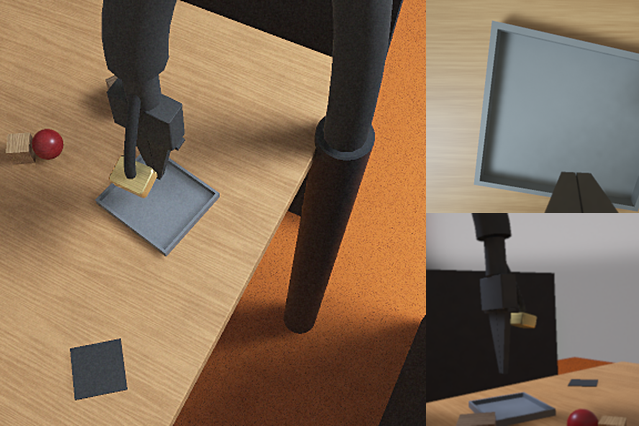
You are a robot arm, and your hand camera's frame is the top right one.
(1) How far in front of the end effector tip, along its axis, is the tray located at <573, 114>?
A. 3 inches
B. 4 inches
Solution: A.
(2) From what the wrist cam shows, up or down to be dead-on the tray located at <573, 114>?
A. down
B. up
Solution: B.
